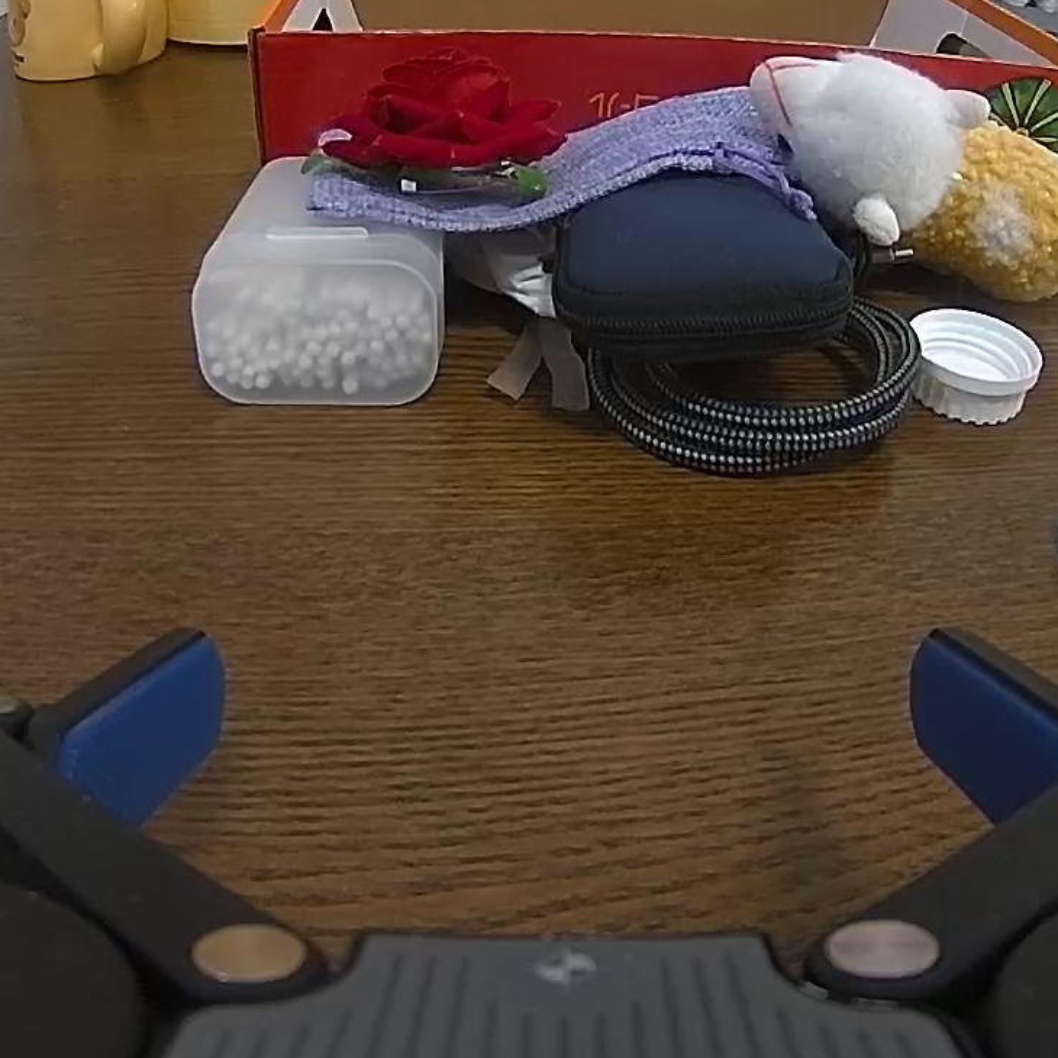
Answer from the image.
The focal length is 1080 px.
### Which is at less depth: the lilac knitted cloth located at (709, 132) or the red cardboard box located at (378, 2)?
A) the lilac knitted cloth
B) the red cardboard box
A) the lilac knitted cloth

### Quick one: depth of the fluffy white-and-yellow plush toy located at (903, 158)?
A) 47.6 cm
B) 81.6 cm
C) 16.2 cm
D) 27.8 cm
D) 27.8 cm

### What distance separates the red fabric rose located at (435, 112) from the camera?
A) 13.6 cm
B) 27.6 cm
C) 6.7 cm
B) 27.6 cm

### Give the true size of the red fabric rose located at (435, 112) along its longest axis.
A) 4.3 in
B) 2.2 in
B) 2.2 in

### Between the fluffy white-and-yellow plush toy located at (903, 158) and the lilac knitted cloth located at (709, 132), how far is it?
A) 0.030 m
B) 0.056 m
B) 0.056 m

